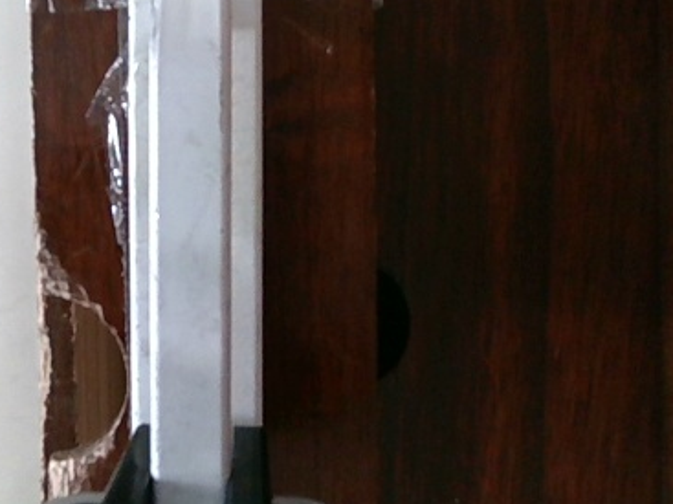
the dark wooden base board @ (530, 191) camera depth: 24.0 cm
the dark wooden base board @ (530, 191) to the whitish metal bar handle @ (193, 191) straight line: 14.2 cm
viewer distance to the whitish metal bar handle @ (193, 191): 13.0 cm
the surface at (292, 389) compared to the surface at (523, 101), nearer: the surface at (292, 389)
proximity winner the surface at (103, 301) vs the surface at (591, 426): the surface at (103, 301)
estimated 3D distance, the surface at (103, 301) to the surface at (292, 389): 5.1 cm
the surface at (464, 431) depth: 24.6 cm
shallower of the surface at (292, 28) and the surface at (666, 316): the surface at (292, 28)
